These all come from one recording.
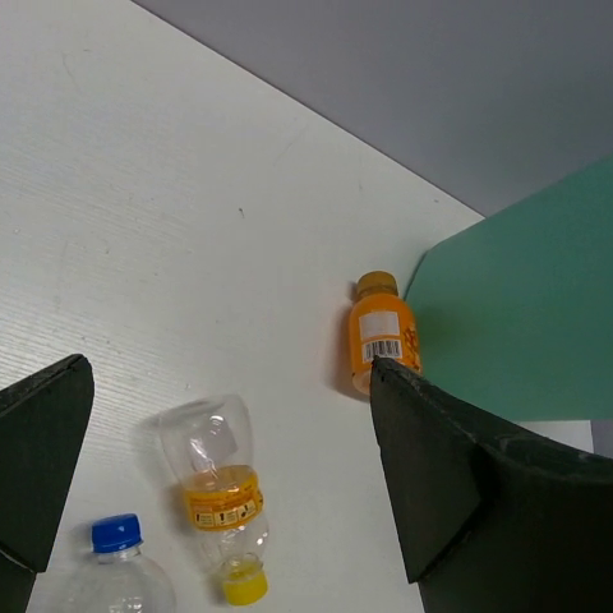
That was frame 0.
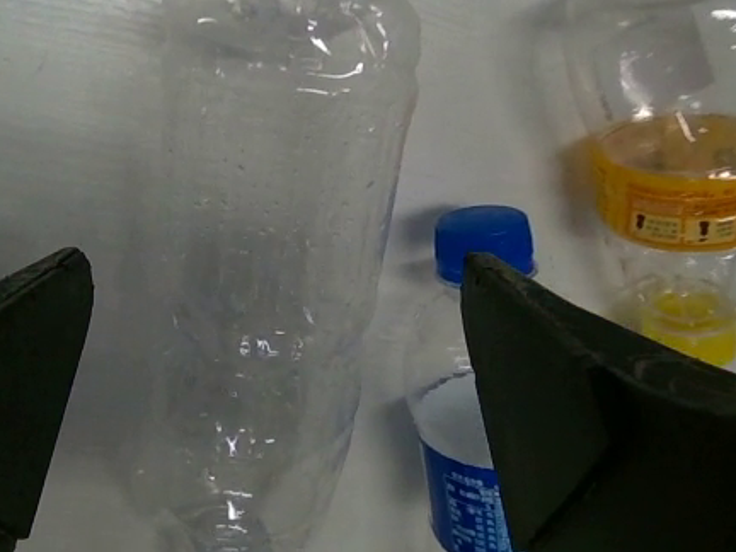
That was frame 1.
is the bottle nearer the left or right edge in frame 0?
Left

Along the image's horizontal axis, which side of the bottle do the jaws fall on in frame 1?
Left

